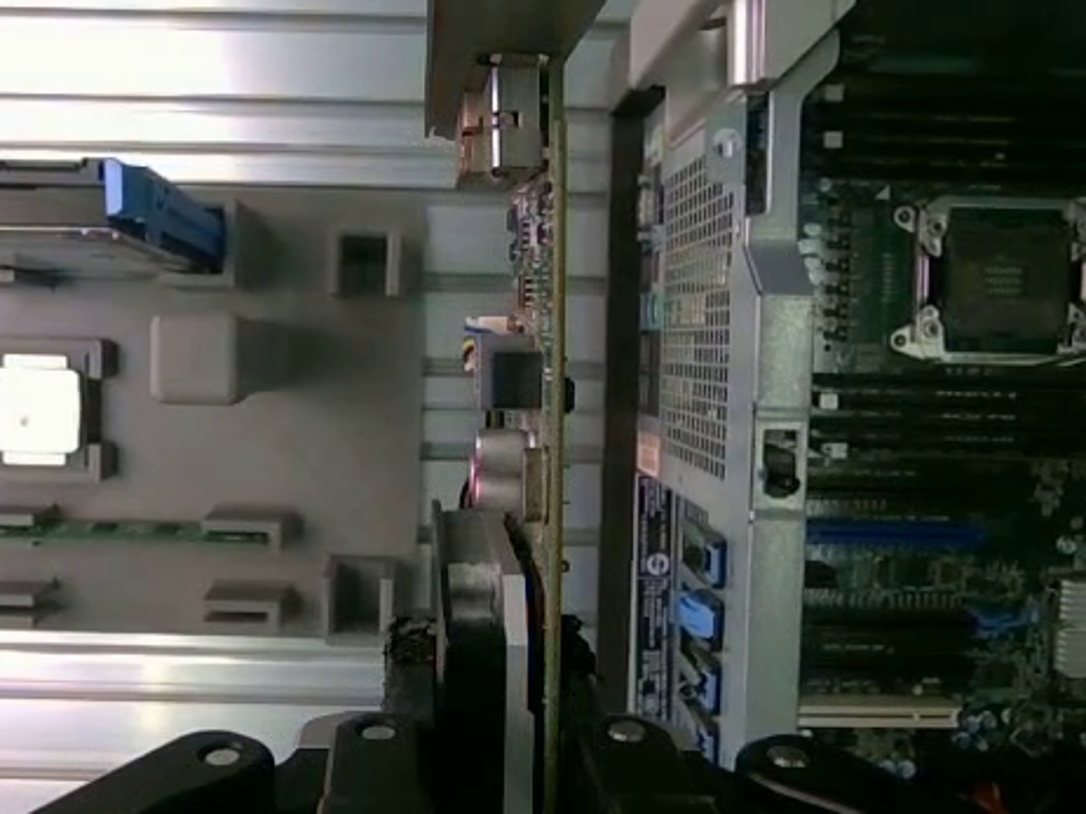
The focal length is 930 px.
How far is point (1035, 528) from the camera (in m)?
0.420
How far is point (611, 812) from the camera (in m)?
0.090
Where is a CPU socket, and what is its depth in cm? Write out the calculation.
Location: (1005, 266)
Endpoints: (995, 362), (1001, 200)
Apparent span = sqrt((1001 - 995)**2 + (362 - 200)**2) = 162 px
Real span ~ 7.3 cm
Distance = focal length * real span / apparent span = 930 * 7.3 / 162 = 41.9 cm
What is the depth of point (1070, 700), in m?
0.424
